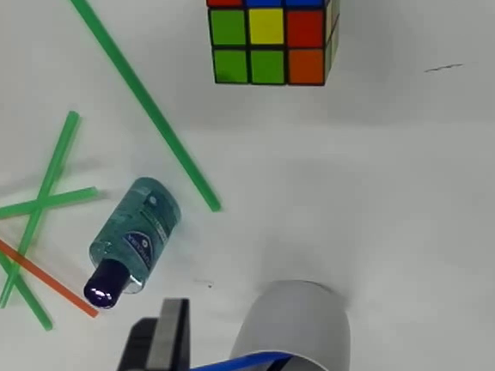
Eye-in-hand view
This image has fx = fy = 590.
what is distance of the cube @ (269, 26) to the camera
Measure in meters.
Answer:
0.262
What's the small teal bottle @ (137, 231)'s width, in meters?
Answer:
0.048
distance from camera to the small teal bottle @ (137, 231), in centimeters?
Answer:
42.9
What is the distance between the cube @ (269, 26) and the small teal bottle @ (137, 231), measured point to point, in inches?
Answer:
8.0
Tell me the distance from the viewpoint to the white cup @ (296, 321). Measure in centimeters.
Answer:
44.5
